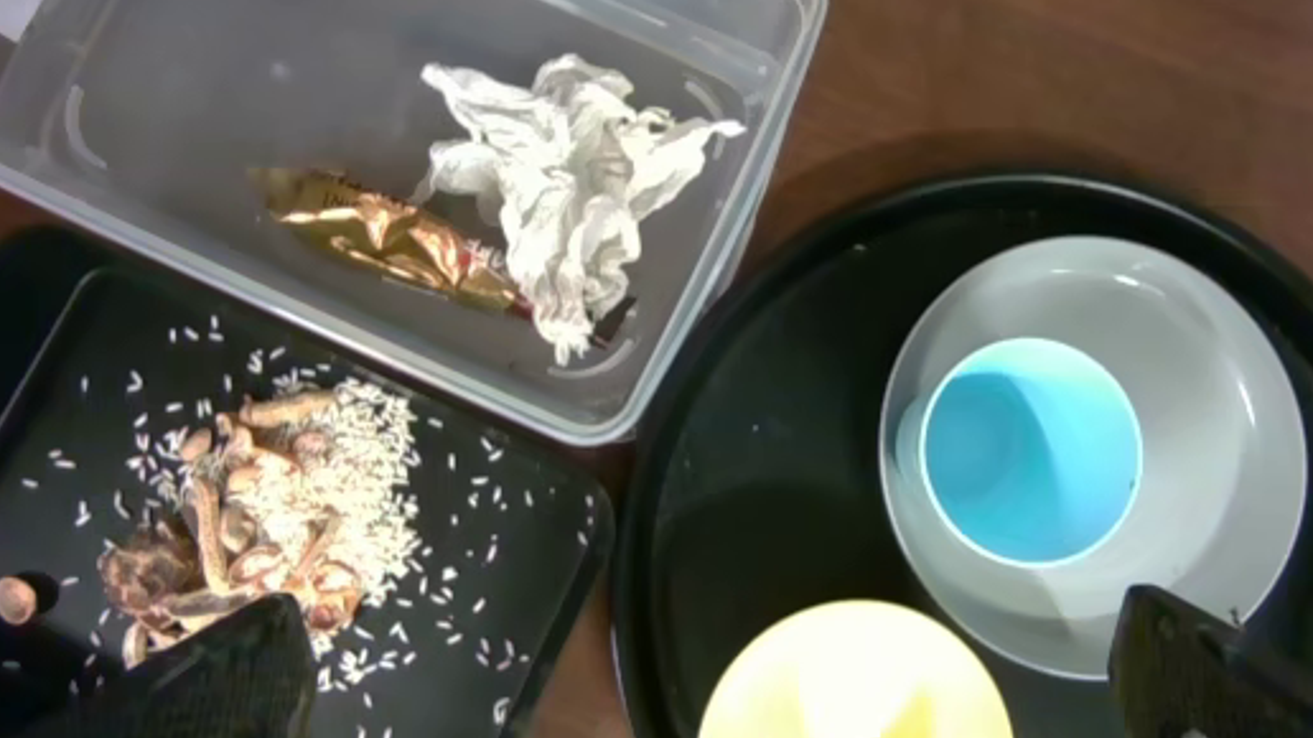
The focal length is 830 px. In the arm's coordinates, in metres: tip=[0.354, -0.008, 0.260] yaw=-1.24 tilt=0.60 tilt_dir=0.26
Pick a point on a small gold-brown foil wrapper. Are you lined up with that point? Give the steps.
Small gold-brown foil wrapper: at (375, 230)
Where the gripper would land if lowered vertically: (685, 510)
Gap right in the image ≈ -0.130 m
Gap up in the image ≈ 0.113 m
Image right, in the arm's axes = (cos(yaw), sin(yaw)) = (cos(-1.24), sin(-1.24)) = (0.325, -0.946)
Image up, in the arm's axes = (-sin(yaw), cos(yaw)) = (0.946, 0.325)
Move = gap right · image right + gap up · image up = -0.130 · (0.325, -0.946) + 0.113 · (0.946, 0.325) = (0.065, 0.160) m
Target = tip + move = (0.354, -0.008) + (0.065, 0.160) = (0.419, 0.152) m
Distance to move = √(0.065² + 0.160²) = 0.173 m
Lined up (within 0.02 m)? 0.173 ≥ 0.02, so no
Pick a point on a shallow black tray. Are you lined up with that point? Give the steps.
Shallow black tray: at (754, 522)
Where the gripper would land if lowered vertically: (685, 510)
Gap right in the image ≈ 0.030 m
Gap up in the image ≈ -0.006 m
Image right, in the arm's axes = (cos(yaw), sin(yaw)) = (cos(-1.24), sin(-1.24)) = (0.325, -0.946)
Image up, in the arm's axes = (-sin(yaw), cos(yaw)) = (0.946, 0.325)
Move = gap right · image right + gap up · image up = 0.030 · (0.325, -0.946) + (-0.006) · (0.946, 0.325) = (0.004, -0.030) m
Target = tip + move = (0.354, -0.008) + (0.004, -0.030) = (0.358, -0.038) m
Distance to move = √(0.004² + (-0.030)²) = 0.030 m
Lined up (within 0.02 m)? 0.030 ≥ 0.02, so no
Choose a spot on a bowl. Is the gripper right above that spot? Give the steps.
Bowl: at (1087, 291)
Where the gripper would land if lowered vertically: (685, 510)
Gap right in the image ≈ 0.182 m
Gap up in the image ≈ 0.099 m
Image right, in the arm's axes = (cos(yaw), sin(yaw)) = (cos(-1.24), sin(-1.24)) = (0.325, -0.946)
Image up, in the arm's axes = (-sin(yaw), cos(yaw)) = (0.946, 0.325)
Move = gap right · image right + gap up · image up = 0.182 · (0.325, -0.946) + 0.099 · (0.946, 0.325) = (0.153, -0.140) m
Target = tip + move = (0.354, -0.008) + (0.153, -0.140) = (0.507, -0.148) m
Distance to move = √(0.153² + (-0.140)²) = 0.207 m
Lined up (within 0.02 m)? 0.207 ≥ 0.02, so no
